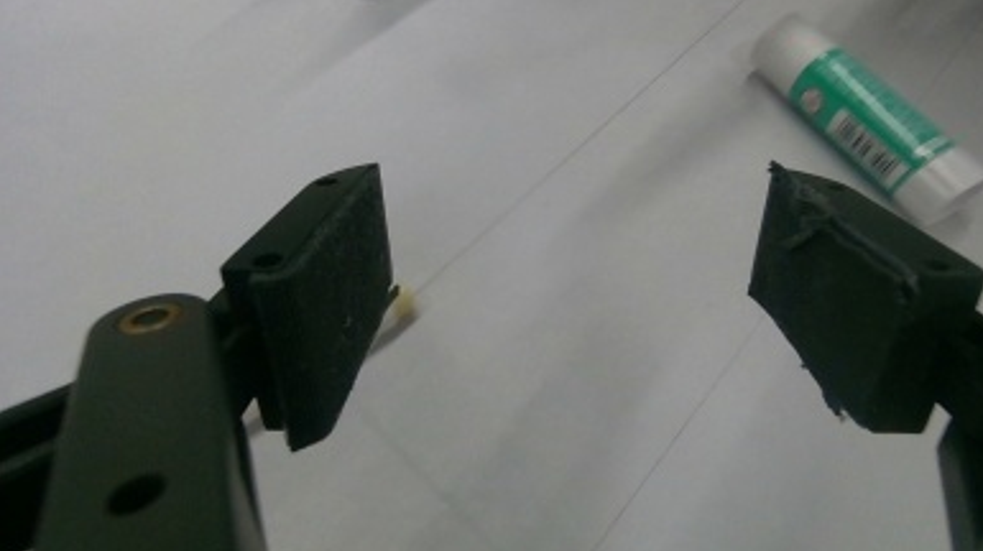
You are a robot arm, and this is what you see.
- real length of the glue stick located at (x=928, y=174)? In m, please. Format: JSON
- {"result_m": 0.096}
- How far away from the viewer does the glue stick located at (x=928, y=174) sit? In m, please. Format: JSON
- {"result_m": 0.184}
